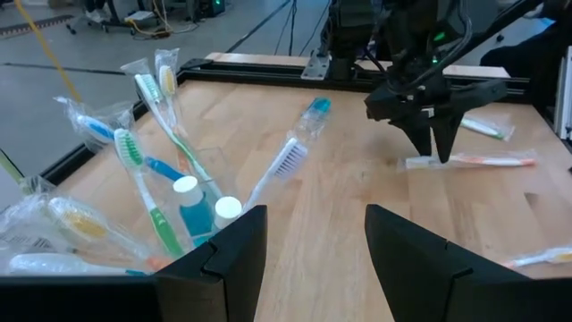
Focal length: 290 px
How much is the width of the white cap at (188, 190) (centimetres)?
I'd estimate 2.4 cm.

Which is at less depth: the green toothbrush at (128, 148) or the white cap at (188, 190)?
The green toothbrush is nearer the lens.

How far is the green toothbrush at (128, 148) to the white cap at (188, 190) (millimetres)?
~73 mm

